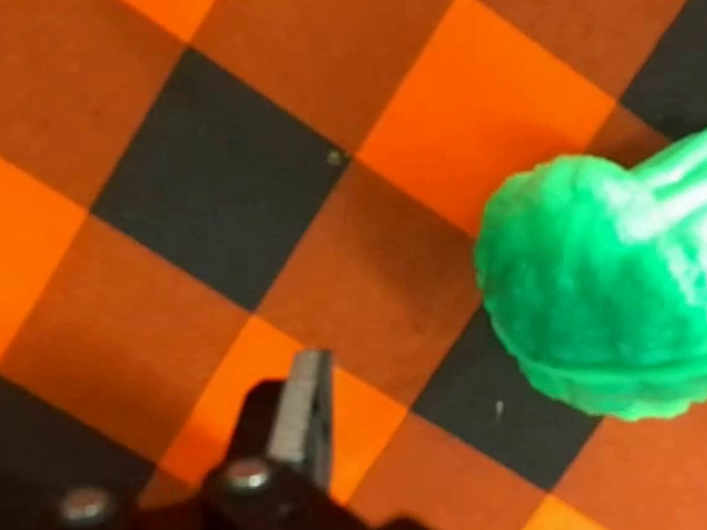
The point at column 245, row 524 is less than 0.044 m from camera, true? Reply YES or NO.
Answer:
NO
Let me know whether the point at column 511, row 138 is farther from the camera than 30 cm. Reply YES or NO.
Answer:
NO
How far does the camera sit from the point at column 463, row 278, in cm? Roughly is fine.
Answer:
20 cm.
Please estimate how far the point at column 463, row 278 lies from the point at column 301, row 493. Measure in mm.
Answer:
It comes to 94 mm.
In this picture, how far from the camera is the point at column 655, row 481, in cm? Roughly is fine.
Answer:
Depth: 21 cm.
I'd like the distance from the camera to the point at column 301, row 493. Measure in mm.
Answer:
Roughly 113 mm from the viewpoint.
